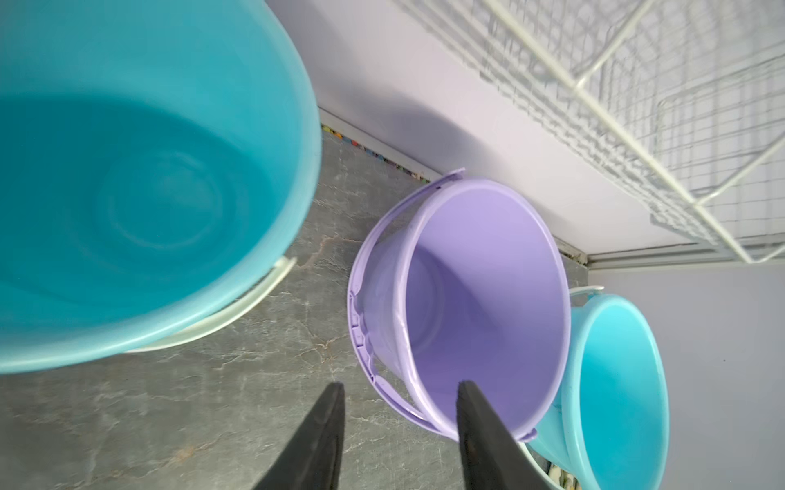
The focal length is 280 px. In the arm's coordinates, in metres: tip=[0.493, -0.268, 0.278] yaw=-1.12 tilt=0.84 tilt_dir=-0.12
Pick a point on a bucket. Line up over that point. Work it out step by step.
Bucket: at (459, 300)
Going straight down, the gripper lands at: (395, 397)
Error right in the image: about 0.208 m
Error up in the image: about 0.035 m
Image right, in the arm's axes = (cos(yaw), sin(yaw)) = (cos(-1.12), sin(-1.12)) = (0.436, -0.900)
Image up, in the arm's axes = (-sin(yaw), cos(yaw)) = (0.900, 0.436)
Move = error right * image right + error up * image up = 0.208 * (0.436, -0.900) + 0.035 * (0.900, 0.436) = (0.122, -0.172) m
New position = tip + move = (0.493, -0.268) + (0.122, -0.172) = (0.615, -0.440) m
Distance to move = sqrt(0.122^2 + (-0.172)^2) = 0.211 m
Lined up already (within 0.02 m)? 0.211 >= 0.02, so no
